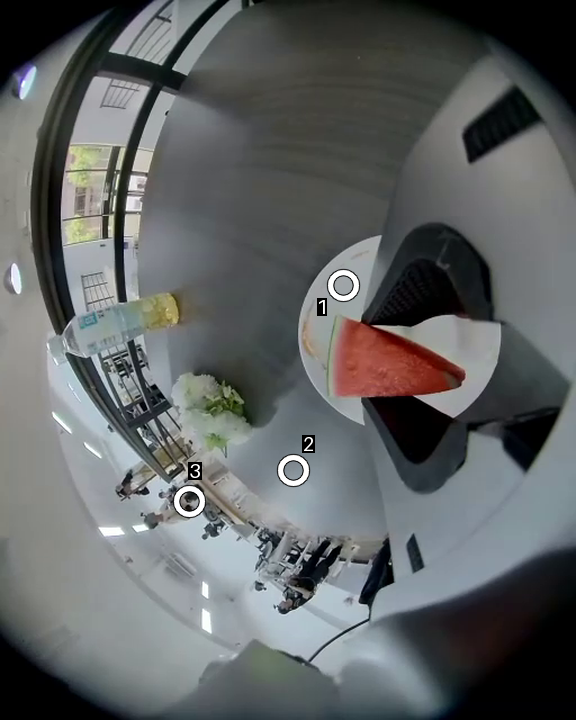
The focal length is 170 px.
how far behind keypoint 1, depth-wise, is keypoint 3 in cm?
124.6cm
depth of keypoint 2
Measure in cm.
27.3cm
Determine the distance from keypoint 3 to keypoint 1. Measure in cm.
225.6cm
